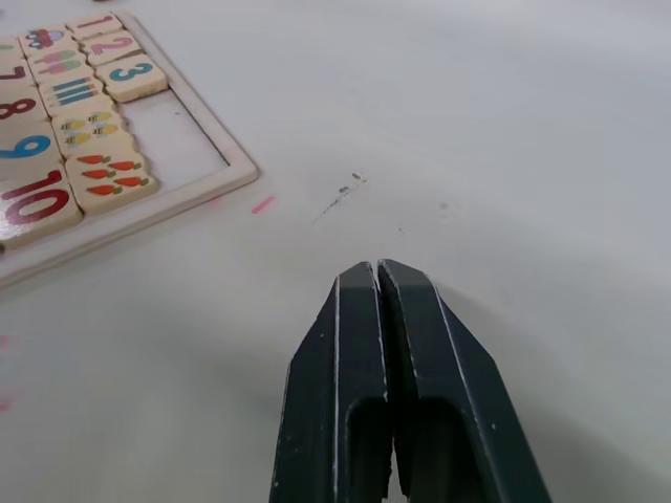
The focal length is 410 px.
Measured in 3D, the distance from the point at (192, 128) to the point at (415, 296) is 16.1 cm.
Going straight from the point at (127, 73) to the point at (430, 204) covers 18.2 cm.
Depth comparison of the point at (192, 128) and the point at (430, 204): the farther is the point at (192, 128).
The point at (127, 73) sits 22.3 cm from the camera.
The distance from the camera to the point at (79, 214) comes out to 15.6 cm.
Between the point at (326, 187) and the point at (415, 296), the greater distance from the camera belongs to the point at (326, 187).
